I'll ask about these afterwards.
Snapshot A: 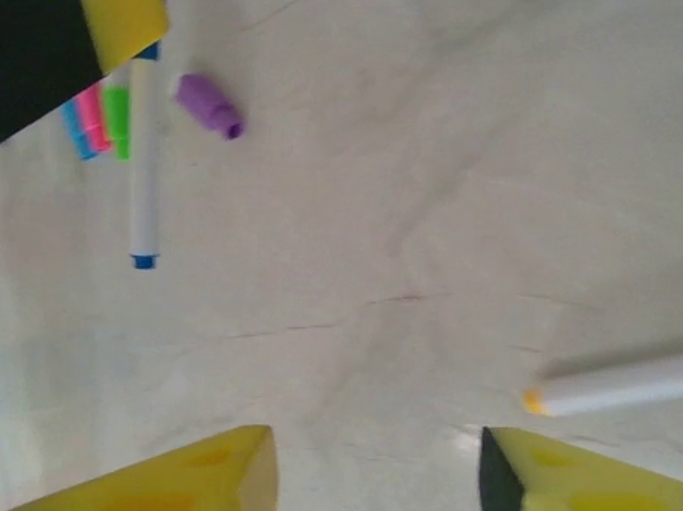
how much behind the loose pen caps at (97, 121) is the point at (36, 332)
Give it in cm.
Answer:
approx. 12.8 cm
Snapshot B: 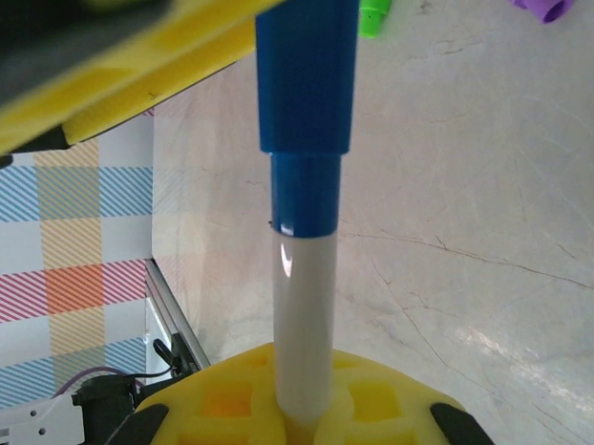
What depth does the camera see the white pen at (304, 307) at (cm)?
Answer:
approx. 5.2 cm
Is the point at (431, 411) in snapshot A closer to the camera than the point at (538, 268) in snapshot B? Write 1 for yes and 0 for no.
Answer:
0
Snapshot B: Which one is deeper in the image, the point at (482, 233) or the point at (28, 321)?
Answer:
the point at (28, 321)
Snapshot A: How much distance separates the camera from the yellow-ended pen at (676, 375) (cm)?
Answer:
approx. 14.7 cm
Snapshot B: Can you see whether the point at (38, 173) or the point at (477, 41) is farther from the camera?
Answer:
the point at (38, 173)
